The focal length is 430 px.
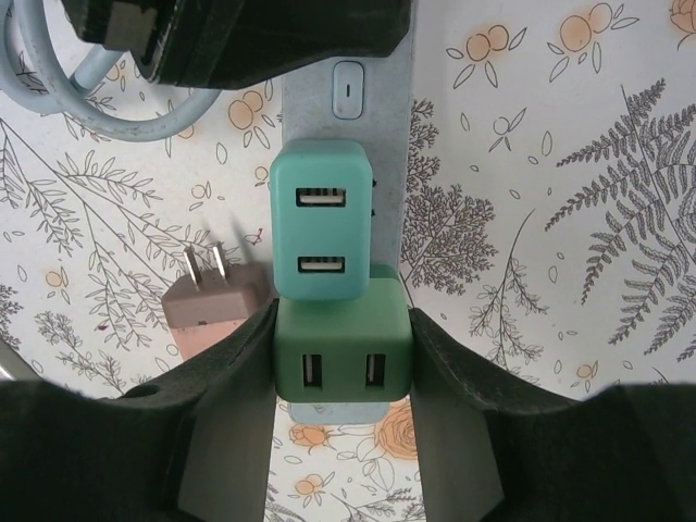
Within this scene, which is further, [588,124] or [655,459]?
[588,124]

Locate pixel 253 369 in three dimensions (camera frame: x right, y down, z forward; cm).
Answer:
(-2.2, 2.6, 10.0)

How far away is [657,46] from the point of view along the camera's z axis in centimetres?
16.4

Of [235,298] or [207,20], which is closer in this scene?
[207,20]

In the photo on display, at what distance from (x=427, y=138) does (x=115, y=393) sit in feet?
0.654

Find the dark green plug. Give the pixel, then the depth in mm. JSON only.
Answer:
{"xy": [343, 359], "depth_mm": 119}

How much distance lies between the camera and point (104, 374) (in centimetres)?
21.6

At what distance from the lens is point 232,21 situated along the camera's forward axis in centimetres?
7.3

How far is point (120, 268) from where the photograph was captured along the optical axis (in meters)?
0.196

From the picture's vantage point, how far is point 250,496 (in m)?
0.098

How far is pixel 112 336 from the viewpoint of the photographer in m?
0.208

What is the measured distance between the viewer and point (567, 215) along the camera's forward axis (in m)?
0.187

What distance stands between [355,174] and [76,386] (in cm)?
20.0

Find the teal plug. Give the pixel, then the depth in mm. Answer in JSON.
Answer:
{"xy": [321, 223], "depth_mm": 113}

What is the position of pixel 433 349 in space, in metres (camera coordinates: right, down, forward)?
(0.020, 0.022, 0.102)

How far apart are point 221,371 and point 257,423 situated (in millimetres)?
26

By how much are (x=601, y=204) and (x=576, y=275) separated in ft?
0.111

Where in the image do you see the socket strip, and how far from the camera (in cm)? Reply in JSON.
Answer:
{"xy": [386, 109], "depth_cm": 13.0}

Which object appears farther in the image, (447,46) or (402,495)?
(402,495)

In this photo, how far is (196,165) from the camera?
0.180m
